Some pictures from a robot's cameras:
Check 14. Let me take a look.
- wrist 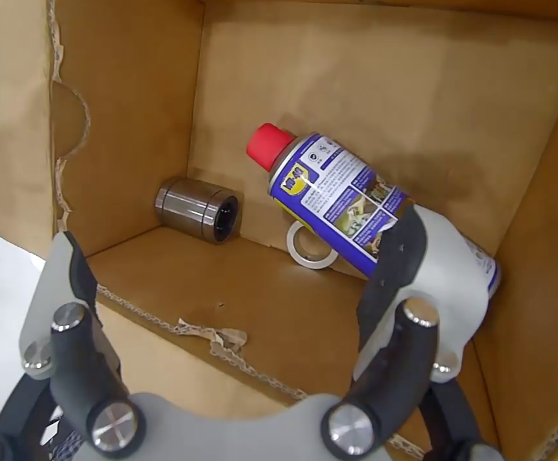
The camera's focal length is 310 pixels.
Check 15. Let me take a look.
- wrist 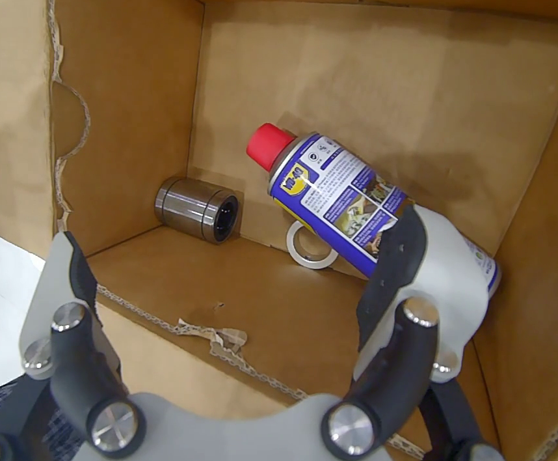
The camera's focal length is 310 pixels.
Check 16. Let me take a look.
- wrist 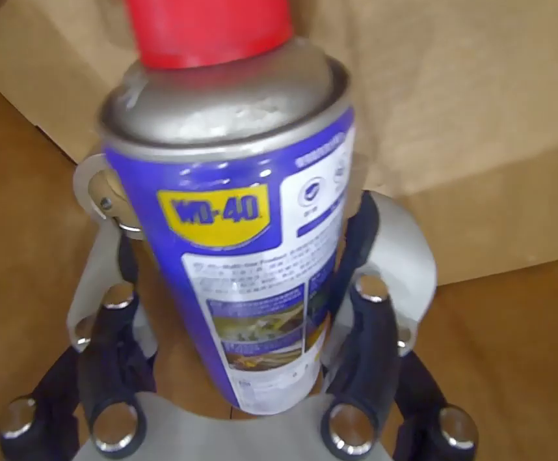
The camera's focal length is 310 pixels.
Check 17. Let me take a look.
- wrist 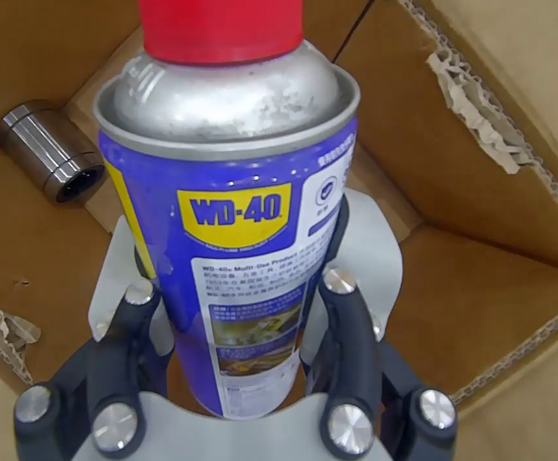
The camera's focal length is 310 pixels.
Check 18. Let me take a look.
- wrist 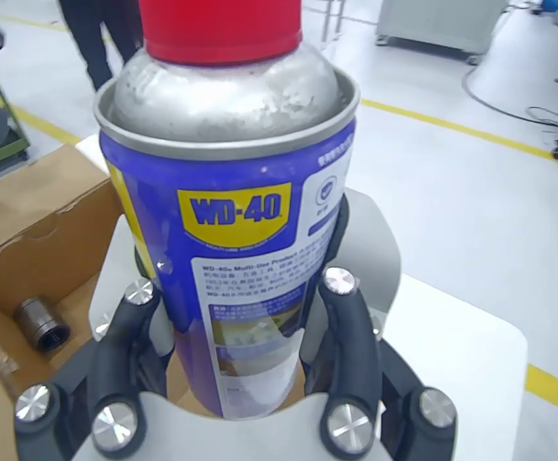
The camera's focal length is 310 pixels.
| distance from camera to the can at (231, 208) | 0.06 m |
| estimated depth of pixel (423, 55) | 3.06 m |
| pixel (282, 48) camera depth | 0.06 m |
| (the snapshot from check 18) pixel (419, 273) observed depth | 1.35 m |
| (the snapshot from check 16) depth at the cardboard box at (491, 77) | 0.10 m |
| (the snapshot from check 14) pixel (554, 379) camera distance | 0.14 m |
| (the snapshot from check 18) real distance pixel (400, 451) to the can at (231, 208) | 0.07 m |
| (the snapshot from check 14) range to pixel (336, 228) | 0.22 m |
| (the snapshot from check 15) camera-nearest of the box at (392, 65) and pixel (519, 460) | Pixel (519, 460) |
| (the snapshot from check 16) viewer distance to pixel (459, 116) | 0.11 m |
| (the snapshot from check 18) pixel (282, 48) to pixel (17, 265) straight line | 0.47 m |
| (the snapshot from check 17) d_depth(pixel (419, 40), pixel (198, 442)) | 0.05 m |
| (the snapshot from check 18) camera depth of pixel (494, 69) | 2.92 m |
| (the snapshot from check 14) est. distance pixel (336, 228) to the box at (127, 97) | 0.19 m |
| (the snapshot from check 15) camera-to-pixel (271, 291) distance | 0.26 m |
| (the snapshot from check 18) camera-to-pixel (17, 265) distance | 0.37 m |
